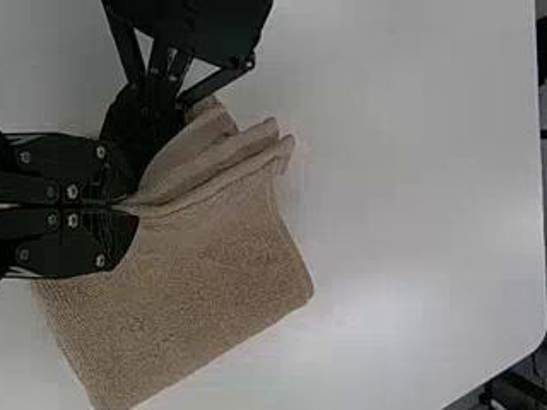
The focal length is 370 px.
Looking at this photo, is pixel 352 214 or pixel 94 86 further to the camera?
pixel 352 214

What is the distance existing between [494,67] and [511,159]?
11.5 cm

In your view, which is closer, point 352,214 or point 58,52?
point 58,52

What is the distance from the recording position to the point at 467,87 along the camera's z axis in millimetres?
422

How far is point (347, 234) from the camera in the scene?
387 mm

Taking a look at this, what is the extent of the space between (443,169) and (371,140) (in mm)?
105

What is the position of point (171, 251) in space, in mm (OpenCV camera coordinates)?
(-75, 34, 270)

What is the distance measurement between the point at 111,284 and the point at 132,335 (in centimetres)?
4.3

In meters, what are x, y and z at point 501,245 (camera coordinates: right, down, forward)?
(0.292, 0.051, 0.481)

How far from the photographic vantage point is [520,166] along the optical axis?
47.4 centimetres

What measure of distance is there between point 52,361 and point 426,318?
39.3 cm

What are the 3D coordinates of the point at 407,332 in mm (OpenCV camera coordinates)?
(156, 149, 438)

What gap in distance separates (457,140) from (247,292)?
300 mm

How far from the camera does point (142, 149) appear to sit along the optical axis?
235mm

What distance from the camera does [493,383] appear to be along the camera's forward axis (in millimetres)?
1843

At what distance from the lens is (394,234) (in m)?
0.411

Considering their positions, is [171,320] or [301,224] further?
[301,224]

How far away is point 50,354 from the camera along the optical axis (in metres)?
0.289

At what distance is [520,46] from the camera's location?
445 mm

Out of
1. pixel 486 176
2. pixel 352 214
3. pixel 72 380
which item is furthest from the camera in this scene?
pixel 486 176

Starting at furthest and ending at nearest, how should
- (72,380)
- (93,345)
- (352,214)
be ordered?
(352,214)
(72,380)
(93,345)

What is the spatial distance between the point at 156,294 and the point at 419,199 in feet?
0.976

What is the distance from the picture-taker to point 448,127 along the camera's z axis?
1.377ft
